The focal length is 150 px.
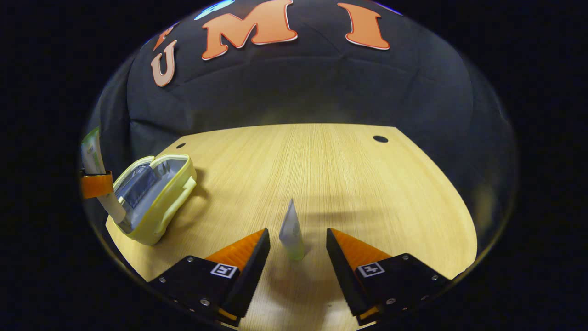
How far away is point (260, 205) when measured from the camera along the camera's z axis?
10.69 inches

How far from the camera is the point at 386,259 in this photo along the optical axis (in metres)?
0.07

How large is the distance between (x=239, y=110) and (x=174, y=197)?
0.47 m

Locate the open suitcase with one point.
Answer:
[156, 202]

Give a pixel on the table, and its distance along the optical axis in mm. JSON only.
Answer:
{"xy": [330, 165], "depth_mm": 356}

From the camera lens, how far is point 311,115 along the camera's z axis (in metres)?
0.55

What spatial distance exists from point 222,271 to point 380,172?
14.38 inches

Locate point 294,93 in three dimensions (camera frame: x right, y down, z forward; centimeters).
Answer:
(0.2, -31.7, 47.4)

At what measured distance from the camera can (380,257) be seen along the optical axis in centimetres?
7.7

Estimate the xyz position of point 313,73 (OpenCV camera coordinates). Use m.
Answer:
(0.067, -0.376, 0.401)

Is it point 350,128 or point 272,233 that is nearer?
point 272,233

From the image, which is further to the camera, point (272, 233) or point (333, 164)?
point (333, 164)

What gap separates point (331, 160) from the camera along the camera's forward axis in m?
0.37

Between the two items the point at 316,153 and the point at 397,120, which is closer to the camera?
the point at 316,153

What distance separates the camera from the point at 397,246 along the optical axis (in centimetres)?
16.4

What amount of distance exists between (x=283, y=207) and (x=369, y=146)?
333 millimetres

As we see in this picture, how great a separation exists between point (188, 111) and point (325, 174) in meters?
0.71

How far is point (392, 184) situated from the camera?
28.0 centimetres

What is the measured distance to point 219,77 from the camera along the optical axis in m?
0.41
